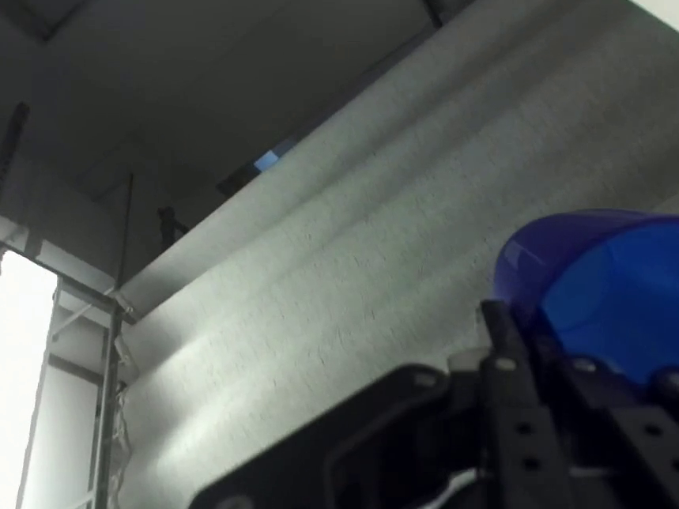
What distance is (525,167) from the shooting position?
55.31 inches

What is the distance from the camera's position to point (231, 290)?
72.46 inches

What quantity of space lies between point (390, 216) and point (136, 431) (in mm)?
995

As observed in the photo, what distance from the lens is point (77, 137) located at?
326.4cm

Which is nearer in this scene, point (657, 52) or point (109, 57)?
point (657, 52)

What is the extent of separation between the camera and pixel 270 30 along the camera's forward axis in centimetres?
347.8

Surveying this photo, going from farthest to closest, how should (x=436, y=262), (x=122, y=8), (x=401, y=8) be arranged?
(x=401, y=8) → (x=122, y=8) → (x=436, y=262)

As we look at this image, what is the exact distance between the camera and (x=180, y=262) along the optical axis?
210.0 centimetres

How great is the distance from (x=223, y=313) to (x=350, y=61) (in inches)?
95.59

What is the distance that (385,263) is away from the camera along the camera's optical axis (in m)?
1.521

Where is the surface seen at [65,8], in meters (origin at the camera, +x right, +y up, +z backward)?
(-1.345, 1.220, -3.057)

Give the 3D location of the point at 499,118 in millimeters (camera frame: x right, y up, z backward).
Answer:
(434, 366, -1534)

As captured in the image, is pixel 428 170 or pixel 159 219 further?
pixel 159 219

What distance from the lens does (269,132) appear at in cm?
378.3

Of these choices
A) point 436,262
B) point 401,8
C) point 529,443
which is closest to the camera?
point 529,443

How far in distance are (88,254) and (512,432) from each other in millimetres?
2892

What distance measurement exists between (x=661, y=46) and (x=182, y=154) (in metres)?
2.917

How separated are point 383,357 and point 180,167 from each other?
269.5cm

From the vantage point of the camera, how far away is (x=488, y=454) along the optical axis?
91mm

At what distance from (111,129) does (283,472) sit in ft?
11.642

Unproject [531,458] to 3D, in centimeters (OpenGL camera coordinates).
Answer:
(3.0, -3.2, -8.8)

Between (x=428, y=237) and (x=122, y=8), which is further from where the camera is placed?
(x=122, y=8)

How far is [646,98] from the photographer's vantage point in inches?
50.84
